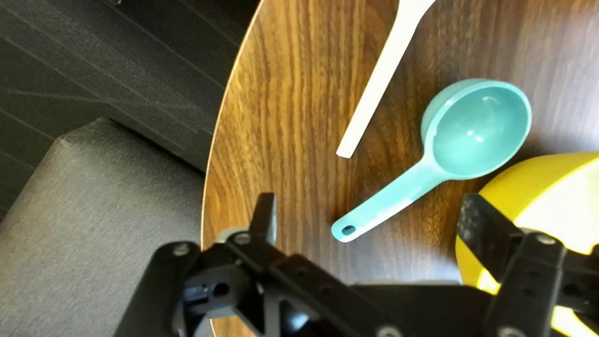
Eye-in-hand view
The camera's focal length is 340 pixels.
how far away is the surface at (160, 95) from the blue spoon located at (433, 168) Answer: around 1.249 m
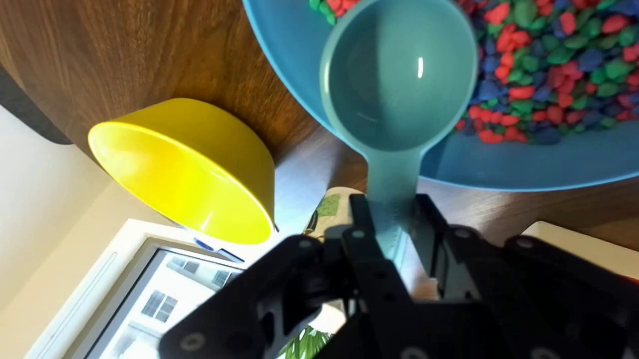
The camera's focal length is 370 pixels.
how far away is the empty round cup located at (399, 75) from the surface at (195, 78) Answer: around 0.200 m
